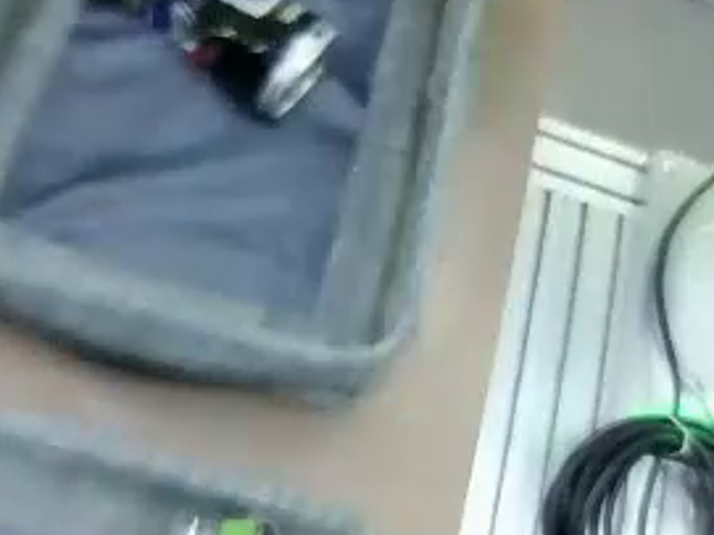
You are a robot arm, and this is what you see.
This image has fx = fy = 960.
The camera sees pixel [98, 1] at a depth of 48.1 centimetres.
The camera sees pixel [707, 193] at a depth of 68.7 centimetres.
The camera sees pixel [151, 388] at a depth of 42.5 centimetres.
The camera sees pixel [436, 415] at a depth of 45.5 centimetres.
